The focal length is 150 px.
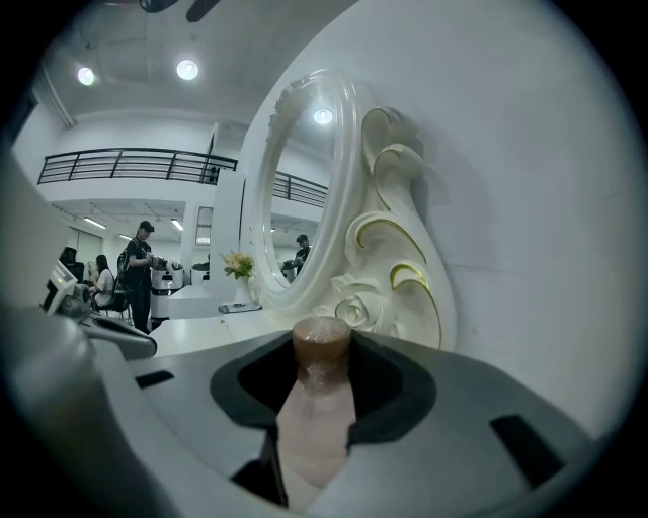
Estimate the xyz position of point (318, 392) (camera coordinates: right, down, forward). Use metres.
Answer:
(-0.003, 0.086, 0.080)

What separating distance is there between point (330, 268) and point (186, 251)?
3.40 metres

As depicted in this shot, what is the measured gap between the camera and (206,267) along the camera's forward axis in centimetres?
204.6

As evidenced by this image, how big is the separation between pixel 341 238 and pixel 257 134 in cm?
160.5

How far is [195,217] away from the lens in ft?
8.08

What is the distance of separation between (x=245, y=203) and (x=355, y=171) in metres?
1.26

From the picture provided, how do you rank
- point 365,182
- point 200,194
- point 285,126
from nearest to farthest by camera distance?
point 365,182 < point 285,126 < point 200,194

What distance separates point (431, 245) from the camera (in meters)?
0.12

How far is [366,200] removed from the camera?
0.16 metres

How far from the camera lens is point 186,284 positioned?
2.27 meters

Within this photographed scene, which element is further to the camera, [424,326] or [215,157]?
[215,157]

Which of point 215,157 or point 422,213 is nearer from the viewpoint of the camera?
point 422,213

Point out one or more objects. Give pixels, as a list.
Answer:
- small container (317, 411)

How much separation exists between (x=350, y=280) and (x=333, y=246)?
47 millimetres

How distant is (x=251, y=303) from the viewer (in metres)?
0.56

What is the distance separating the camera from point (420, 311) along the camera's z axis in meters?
0.11

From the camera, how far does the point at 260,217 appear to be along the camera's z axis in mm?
554

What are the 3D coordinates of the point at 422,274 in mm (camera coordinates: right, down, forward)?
(78, 13, 108)
